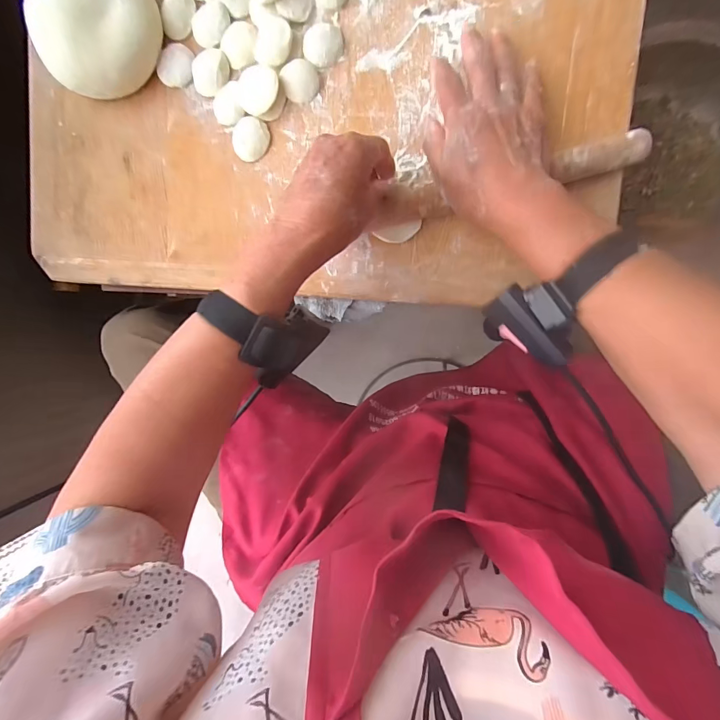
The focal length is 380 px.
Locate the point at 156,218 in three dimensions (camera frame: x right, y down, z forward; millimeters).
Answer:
(-218, -151, 408)

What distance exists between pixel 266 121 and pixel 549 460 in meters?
0.433

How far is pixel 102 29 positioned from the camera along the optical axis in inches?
13.75

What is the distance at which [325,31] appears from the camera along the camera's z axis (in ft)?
1.179

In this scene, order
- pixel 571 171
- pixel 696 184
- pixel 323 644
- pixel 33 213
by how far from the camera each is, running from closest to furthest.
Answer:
pixel 323 644 → pixel 571 171 → pixel 33 213 → pixel 696 184

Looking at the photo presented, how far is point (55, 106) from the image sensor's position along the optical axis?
0.412 m

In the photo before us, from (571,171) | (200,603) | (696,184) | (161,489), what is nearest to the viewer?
(200,603)

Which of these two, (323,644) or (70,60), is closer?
(323,644)

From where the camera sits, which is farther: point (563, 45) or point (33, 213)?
point (33, 213)

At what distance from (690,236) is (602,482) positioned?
0.447 metres

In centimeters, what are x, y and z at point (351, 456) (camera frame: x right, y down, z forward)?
(-0.9, 10.1, 40.1)

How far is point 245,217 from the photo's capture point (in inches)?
15.55

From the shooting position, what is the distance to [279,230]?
0.262 metres

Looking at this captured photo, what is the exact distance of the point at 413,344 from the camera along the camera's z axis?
91.4 cm

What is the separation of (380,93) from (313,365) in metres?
0.600

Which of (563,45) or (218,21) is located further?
(218,21)

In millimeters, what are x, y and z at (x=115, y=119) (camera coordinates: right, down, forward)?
(-256, -252, 401)

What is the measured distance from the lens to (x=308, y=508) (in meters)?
0.379

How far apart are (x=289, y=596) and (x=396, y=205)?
306 mm

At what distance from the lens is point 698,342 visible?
0.664ft

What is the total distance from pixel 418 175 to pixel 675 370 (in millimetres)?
266

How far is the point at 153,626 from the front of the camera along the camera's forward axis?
0.189m

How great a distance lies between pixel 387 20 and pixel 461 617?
1.562 feet
